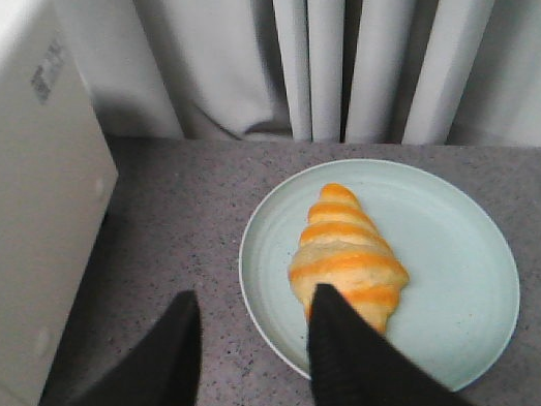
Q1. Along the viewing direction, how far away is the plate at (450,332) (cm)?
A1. 37.1 cm

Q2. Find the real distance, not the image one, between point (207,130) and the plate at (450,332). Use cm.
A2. 31.0 cm

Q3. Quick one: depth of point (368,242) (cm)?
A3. 37.0 cm

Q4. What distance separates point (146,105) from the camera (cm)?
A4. 48.4 cm

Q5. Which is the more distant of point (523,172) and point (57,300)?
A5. Point (523,172)

